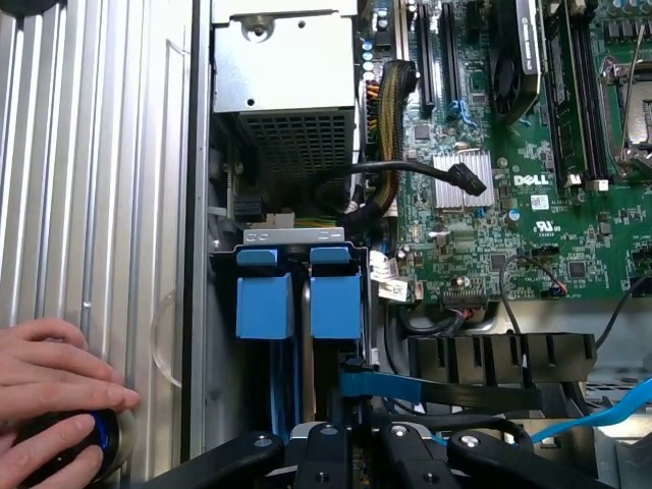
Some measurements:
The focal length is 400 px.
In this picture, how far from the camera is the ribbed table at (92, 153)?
0.364 m.

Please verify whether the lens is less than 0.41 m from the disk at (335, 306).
Yes.

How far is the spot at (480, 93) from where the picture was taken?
0.327 m.

